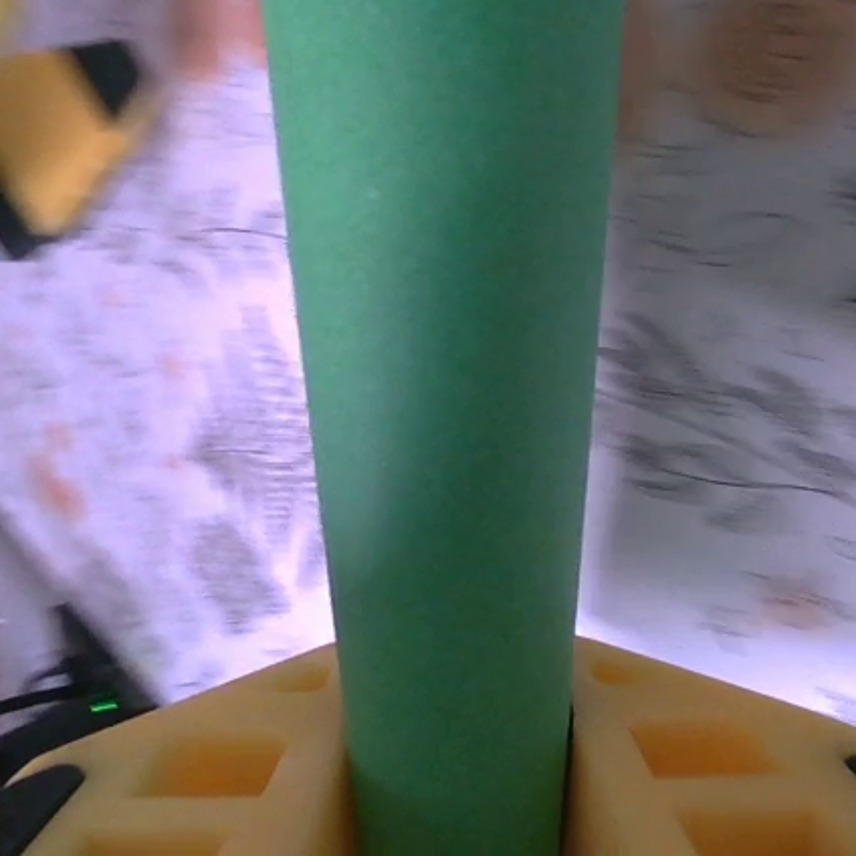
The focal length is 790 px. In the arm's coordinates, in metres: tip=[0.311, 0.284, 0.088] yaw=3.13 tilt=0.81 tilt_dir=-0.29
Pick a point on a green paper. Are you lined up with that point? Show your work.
Green paper: at (447, 19)
Where the gripper would land, going straight down: (752, 489)
Error right in the image ≈ 0.024 m (measured parallel to the ground, though from here the point appears left of the landing spot)
Error up in the image ≈ 0.065 m
Image right, in the arm's axes = (cos(yaw), sin(yaw)) = (cos(3.13), sin(3.13)) = (-1.000, 0.012)
Image up, in the arm's axes = (-sin(yaw), cos(yaw)) = (-0.012, -1.000)
Move = error right × image right + error up × image up = 0.024 × (-1.000, 0.012) + 0.065 × (-0.012, -1.000) = (-0.025, -0.065) m
Target = tip + move = (0.311, 0.284) + (-0.025, -0.065) = (0.286, 0.219) m
Length of the move = √((-0.025)² + (-0.065)²) = 0.070 m
Lined up (within 0.02 m)? 0.070 ≥ 0.02, so no
